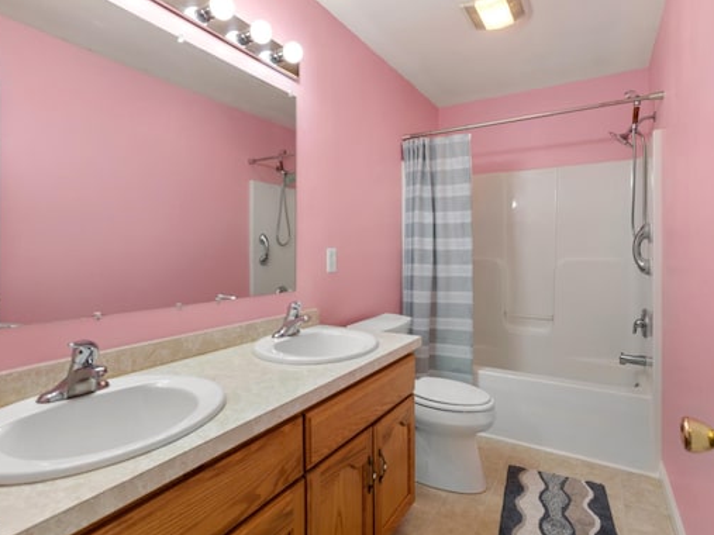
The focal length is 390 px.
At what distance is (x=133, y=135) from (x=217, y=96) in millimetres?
373

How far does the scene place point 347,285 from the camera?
2098 mm

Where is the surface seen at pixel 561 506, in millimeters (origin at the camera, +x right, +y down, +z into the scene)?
(912, 1065, 1790)

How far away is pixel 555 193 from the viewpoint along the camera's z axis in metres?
2.85

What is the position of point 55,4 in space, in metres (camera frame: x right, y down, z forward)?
(-0.78, -0.68, 0.96)

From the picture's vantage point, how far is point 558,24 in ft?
6.63

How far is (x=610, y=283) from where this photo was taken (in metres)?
2.72

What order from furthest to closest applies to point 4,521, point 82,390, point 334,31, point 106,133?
1. point 334,31
2. point 106,133
3. point 82,390
4. point 4,521

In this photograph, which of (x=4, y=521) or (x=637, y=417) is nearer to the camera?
(x=4, y=521)

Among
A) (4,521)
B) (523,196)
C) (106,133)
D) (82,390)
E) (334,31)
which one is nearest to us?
(4,521)

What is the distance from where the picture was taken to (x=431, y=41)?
2.18 metres

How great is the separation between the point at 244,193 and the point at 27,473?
110 cm

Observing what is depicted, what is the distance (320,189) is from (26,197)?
1145 mm

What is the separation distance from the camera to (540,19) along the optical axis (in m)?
1.96

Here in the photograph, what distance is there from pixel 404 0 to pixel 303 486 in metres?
2.04

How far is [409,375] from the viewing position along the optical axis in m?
1.51

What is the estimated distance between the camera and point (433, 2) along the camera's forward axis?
182 cm

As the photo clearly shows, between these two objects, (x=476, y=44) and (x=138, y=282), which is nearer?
(x=138, y=282)

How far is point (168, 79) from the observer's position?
48.6 inches

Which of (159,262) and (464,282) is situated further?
(464,282)

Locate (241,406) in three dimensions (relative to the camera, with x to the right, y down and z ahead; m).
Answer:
(-0.26, 0.31, 0.88)

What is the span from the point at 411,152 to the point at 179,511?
2315 millimetres

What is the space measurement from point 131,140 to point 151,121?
94 millimetres
